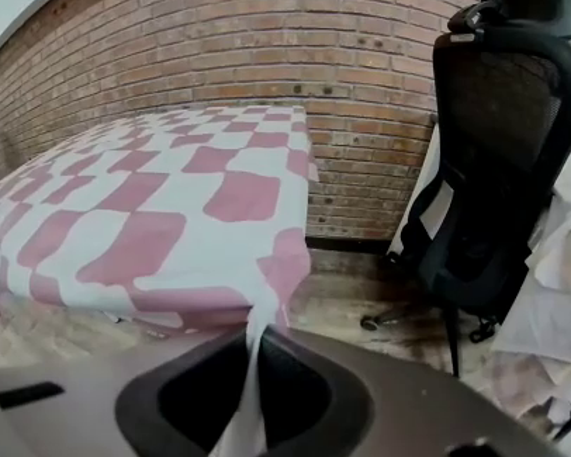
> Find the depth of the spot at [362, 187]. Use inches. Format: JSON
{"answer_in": 38.0}
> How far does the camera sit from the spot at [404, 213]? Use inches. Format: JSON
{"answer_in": 40.7}
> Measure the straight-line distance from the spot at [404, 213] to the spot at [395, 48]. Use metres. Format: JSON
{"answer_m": 0.730}
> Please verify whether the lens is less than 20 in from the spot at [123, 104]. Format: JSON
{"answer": false}
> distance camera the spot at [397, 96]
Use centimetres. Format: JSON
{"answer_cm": 70.1}
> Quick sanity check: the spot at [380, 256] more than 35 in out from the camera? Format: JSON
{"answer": true}
